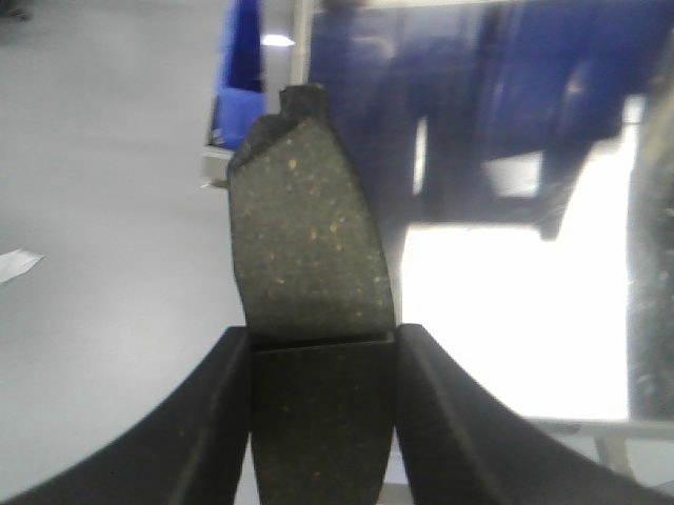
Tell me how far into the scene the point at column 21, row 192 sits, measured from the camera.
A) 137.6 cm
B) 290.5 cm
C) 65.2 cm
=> A
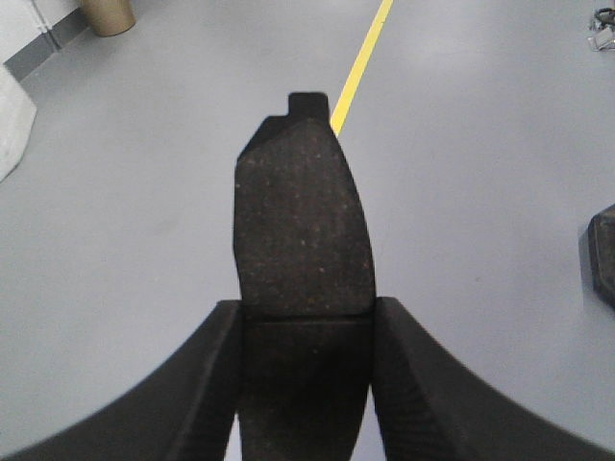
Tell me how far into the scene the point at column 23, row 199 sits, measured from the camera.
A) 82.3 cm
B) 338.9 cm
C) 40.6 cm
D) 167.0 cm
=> D
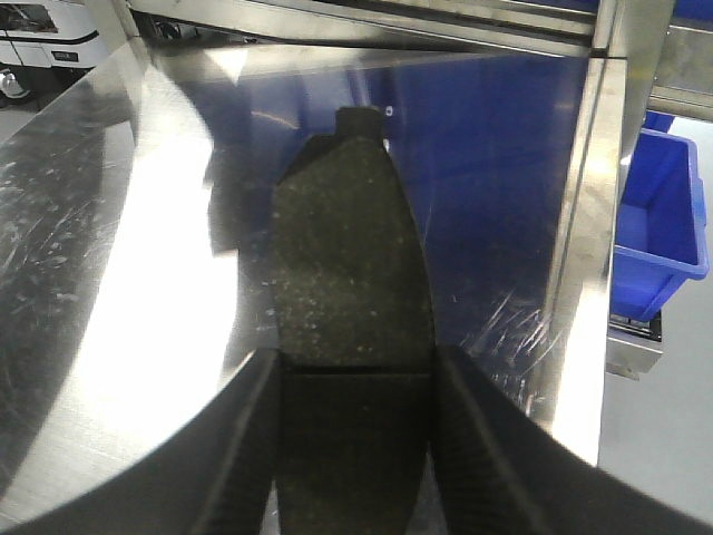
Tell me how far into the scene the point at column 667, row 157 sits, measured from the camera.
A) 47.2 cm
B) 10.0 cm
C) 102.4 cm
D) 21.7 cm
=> C
